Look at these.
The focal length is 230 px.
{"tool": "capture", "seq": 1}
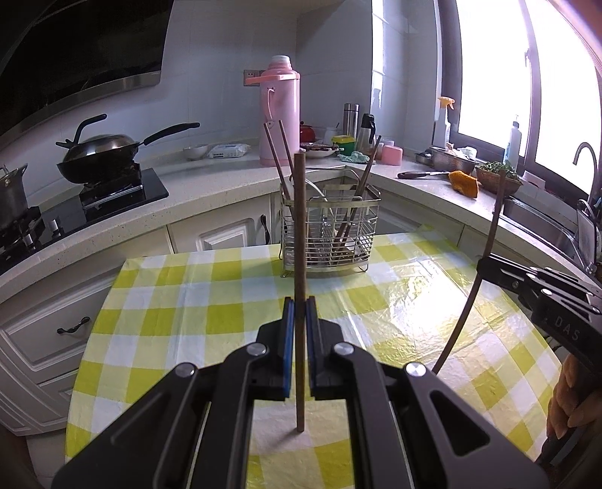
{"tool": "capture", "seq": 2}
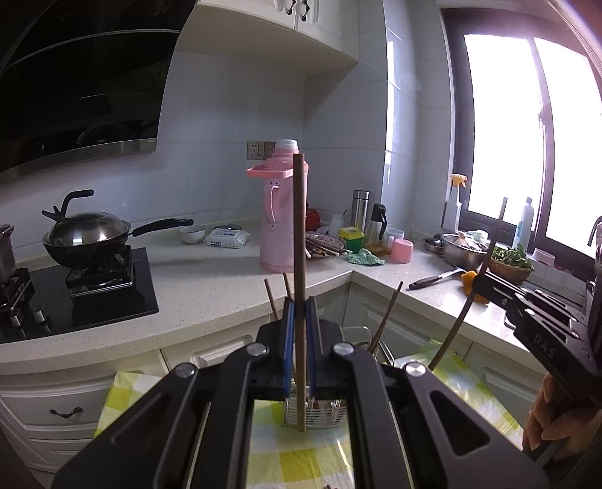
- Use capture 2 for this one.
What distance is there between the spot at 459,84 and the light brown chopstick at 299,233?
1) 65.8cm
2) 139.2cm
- 2) 139.2cm
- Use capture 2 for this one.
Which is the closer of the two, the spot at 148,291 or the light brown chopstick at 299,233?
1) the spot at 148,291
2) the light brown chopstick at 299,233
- 2) the light brown chopstick at 299,233
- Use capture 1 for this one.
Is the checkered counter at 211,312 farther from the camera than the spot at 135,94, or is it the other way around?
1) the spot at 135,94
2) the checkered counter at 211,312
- 1) the spot at 135,94
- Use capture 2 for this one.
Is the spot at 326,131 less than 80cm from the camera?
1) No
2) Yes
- 1) No
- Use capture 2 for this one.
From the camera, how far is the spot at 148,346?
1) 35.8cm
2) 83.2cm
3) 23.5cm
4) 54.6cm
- 1) 35.8cm
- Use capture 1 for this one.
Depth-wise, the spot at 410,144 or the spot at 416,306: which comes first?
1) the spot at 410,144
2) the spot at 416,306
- 2) the spot at 416,306
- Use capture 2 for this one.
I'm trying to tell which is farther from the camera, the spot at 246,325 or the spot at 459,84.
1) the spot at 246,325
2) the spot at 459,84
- 2) the spot at 459,84
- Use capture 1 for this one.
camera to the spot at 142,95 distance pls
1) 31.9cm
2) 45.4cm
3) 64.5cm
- 3) 64.5cm
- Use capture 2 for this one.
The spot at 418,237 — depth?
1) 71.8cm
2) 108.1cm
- 2) 108.1cm
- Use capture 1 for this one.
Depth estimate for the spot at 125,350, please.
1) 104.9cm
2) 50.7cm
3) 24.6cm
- 3) 24.6cm
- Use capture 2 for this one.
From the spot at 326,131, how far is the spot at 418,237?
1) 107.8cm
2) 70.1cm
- 2) 70.1cm
